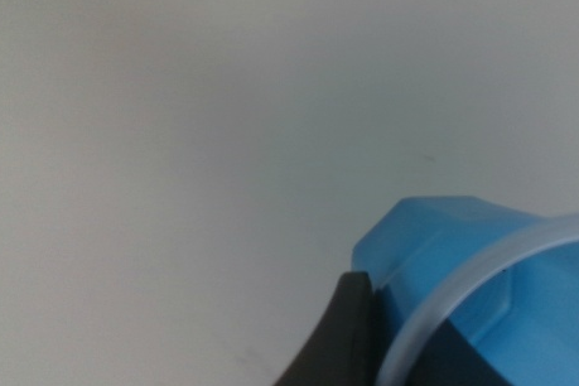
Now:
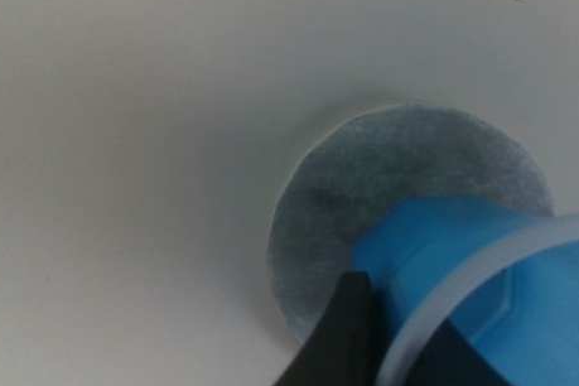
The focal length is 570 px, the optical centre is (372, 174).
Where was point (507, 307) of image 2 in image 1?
moved
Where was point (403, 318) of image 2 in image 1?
on the gripper
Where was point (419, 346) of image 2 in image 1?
on the gripper
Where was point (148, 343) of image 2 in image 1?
out of view
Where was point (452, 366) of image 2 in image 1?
on the gripper
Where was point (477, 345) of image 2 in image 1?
moved
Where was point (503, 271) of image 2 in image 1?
moved
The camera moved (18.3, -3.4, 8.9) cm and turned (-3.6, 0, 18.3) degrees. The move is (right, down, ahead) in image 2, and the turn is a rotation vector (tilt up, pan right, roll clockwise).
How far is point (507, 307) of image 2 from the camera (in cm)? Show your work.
In image 1: it moved, so can't triangulate
Estimated depth ≈ 16.2 cm
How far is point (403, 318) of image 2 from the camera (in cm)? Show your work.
In image 1: it moves with the camera, so can't triangulate
Estimated depth ≈ 9.5 cm
